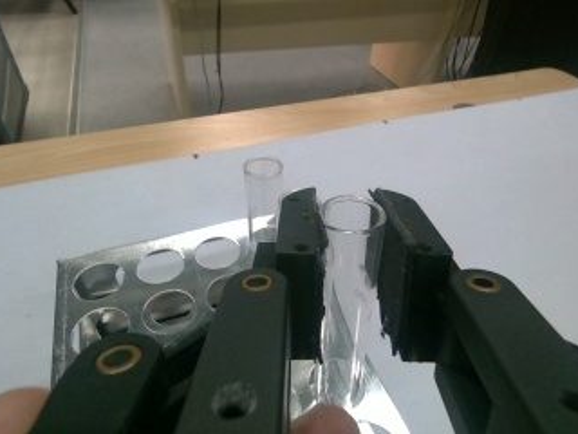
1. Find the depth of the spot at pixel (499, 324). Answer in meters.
0.061
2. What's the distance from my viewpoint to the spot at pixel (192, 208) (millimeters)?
300
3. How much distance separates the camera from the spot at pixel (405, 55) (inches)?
78.1
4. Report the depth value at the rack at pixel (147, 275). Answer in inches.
6.5
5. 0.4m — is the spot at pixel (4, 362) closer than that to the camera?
Yes
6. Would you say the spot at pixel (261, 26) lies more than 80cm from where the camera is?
Yes
